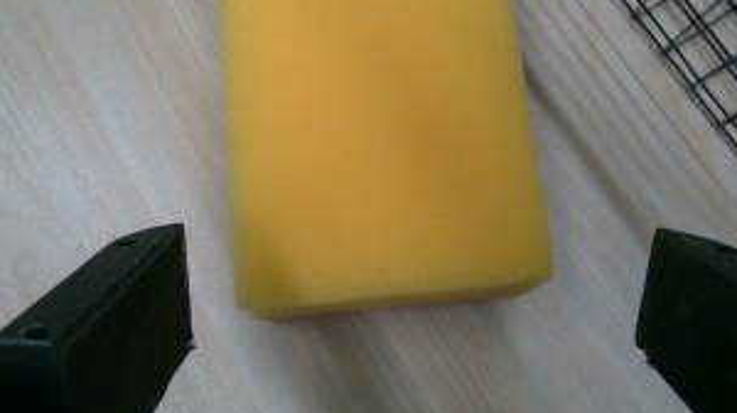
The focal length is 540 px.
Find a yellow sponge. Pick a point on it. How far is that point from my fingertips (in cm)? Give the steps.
Where the fingertips would meet: pixel (402, 239), depth: about 11.2 cm
Yellow sponge: pixel (382, 114), depth: about 12.0 cm
Ahead = object depth - fingertip depth = 12.0 - 11.2 = 0.8 cm
Right of the fingertips: about -0.4 cm
Down from the fingertips: about -2.8 cm
Distance = sqrt(ahead^2 + right^2 + down^2) = sqrt(0.8^2 + (-0.4)^2 + (-2.8)^2) = 2.9 cm
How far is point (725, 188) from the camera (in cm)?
14.7
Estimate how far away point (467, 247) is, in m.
0.115
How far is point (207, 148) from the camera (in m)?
0.150
